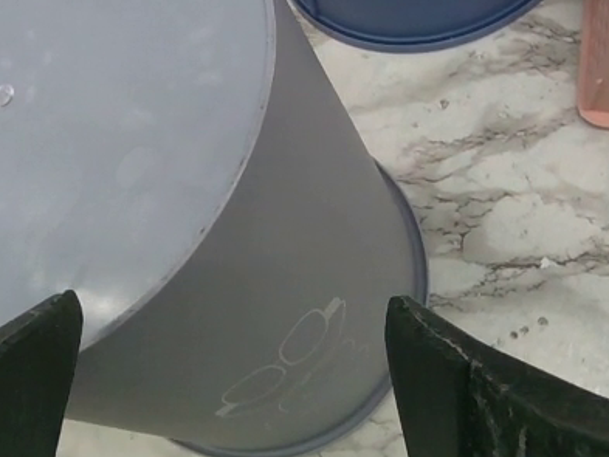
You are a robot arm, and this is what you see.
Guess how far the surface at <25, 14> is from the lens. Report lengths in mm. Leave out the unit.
203
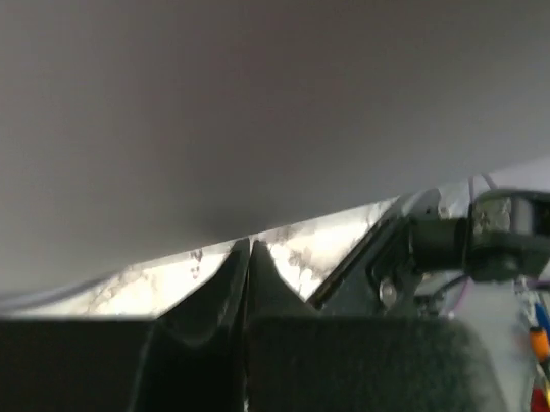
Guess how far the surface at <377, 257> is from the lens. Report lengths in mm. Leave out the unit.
432
